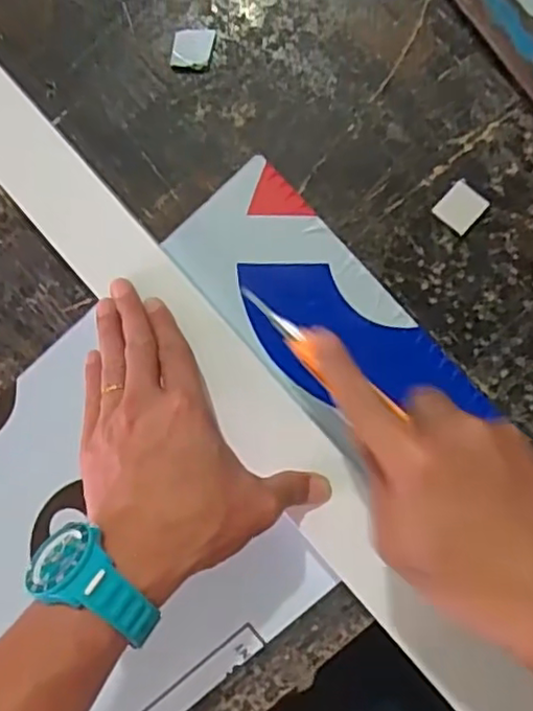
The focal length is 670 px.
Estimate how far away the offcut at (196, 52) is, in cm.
44.9
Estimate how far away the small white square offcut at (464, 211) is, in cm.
42.8
